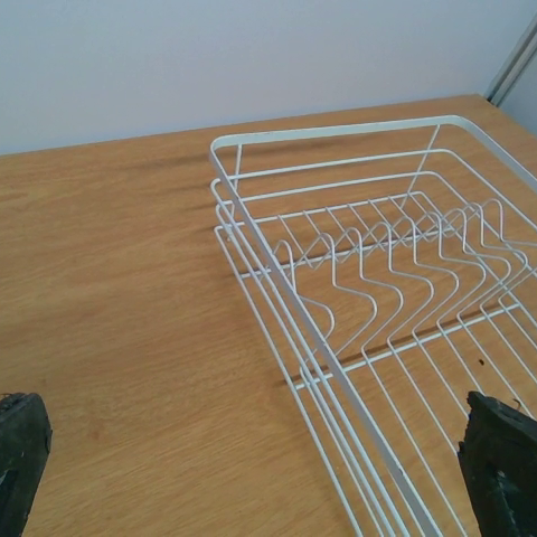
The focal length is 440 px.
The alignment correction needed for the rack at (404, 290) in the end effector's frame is 15.5 cm right and 14.9 cm down.
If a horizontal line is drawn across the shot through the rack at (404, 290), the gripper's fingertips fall below it.
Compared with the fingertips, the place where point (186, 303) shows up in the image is higher.
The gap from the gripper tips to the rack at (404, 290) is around 39.1 cm.
